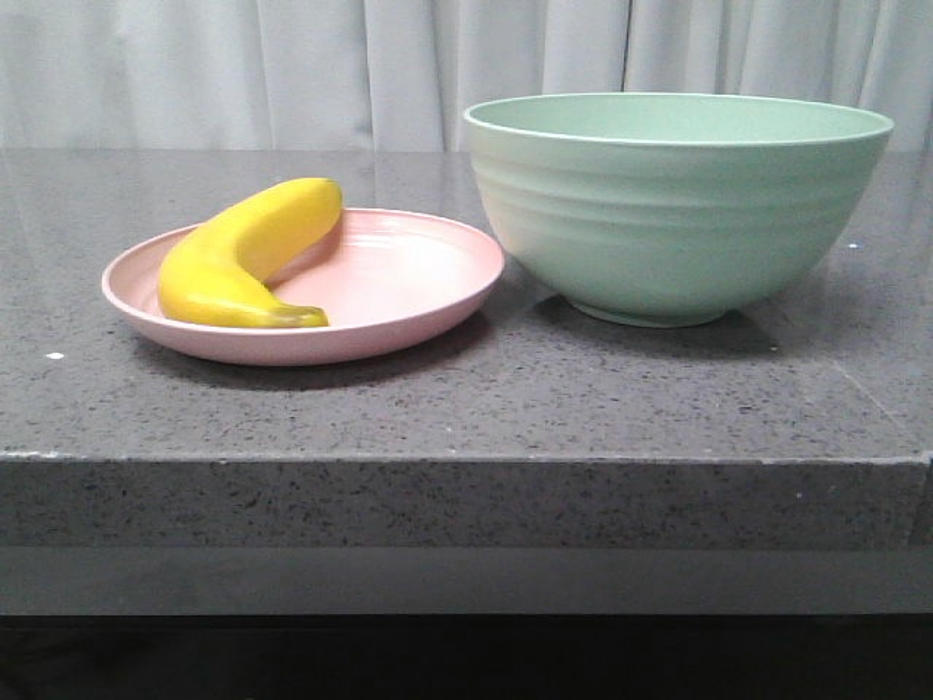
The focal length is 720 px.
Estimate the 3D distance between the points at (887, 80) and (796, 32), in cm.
11.9
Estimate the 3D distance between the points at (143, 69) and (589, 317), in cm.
69.0
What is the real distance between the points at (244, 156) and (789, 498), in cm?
76.2
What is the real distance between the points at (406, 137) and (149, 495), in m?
0.648
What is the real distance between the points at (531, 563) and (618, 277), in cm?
12.5
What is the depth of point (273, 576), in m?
0.295
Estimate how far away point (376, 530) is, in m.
0.262
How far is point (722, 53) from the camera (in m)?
0.822
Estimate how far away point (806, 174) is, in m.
0.275
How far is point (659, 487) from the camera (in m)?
0.255
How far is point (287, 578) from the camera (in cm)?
29.7
